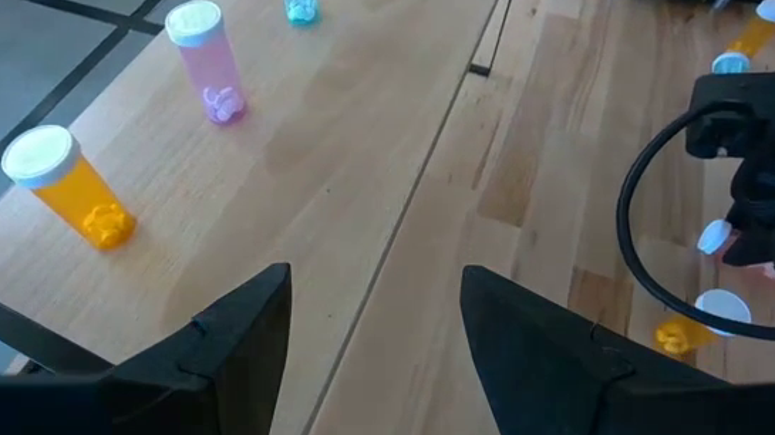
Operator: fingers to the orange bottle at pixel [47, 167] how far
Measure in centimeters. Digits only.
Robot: 13.7
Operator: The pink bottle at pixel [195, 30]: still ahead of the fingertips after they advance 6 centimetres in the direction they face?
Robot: yes
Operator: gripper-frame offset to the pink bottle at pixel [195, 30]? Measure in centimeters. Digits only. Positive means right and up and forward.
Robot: [-7.7, 6.0, 12.5]
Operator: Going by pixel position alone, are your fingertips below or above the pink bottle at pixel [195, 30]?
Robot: below
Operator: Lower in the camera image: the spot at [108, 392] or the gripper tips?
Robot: the spot at [108, 392]
